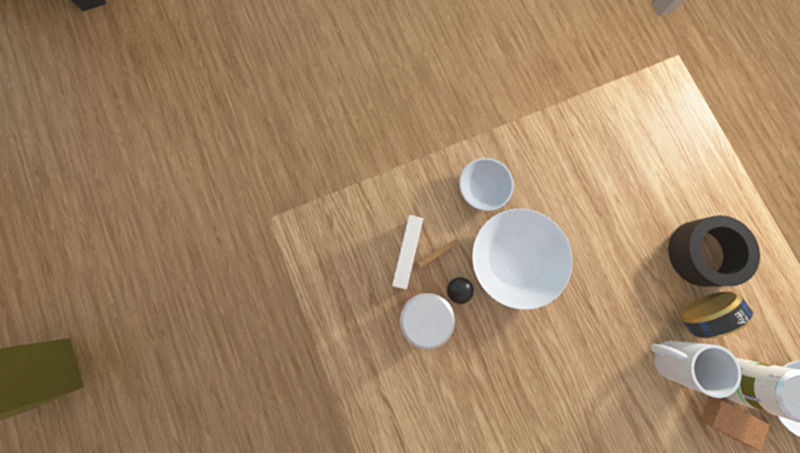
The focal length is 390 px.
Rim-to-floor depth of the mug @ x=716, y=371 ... 8 cm
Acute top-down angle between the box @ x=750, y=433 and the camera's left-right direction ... 28 deg
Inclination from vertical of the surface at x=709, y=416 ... 0 deg
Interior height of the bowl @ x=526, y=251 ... 4 cm
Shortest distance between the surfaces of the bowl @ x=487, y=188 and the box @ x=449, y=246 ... 6 cm
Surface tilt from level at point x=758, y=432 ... 0 deg
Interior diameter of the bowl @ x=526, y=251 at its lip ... 15 cm
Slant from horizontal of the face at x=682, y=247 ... 90 deg
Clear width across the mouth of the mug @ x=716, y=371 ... 6 cm
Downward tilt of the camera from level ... 80 deg
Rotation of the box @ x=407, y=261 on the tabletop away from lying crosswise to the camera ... 77 deg
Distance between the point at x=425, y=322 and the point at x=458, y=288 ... 10 cm
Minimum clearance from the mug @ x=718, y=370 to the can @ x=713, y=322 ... 1 cm
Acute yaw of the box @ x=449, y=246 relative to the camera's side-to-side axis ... 33 deg
